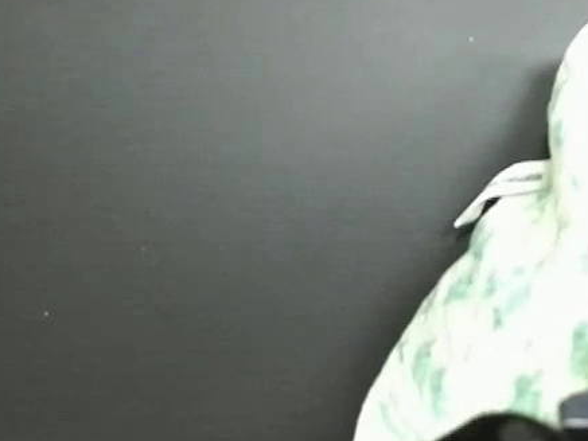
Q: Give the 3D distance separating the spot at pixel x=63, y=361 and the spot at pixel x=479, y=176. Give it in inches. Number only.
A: 5.8
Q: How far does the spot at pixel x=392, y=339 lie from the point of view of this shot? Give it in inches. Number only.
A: 12.6
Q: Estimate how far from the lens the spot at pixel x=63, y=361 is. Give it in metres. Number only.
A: 0.337
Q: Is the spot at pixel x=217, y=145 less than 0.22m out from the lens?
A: No
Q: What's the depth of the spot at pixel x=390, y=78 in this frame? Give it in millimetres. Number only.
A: 322
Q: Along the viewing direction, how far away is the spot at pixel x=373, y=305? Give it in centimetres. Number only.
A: 32.1
